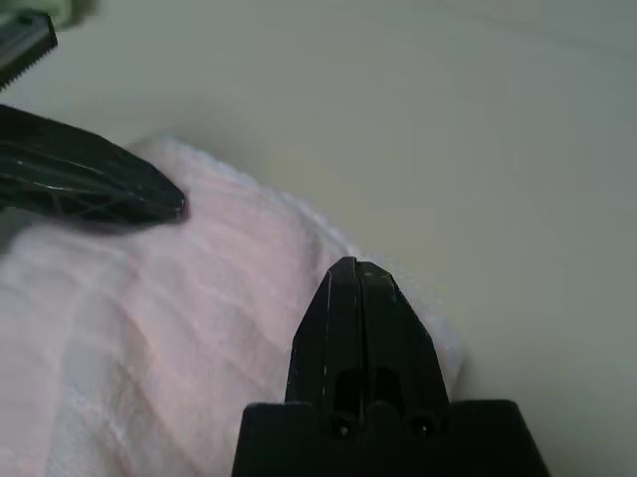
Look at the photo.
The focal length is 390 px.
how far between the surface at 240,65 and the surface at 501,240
The Euclidean distance from the surface at 240,65 to the surface at 501,240 measures 21.4 centimeters.
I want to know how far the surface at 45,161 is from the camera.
The estimated depth of the surface at 45,161 from the camera is 14.8 centimeters.
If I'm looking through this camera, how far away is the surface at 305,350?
The surface at 305,350 sits 8.5 centimeters from the camera.
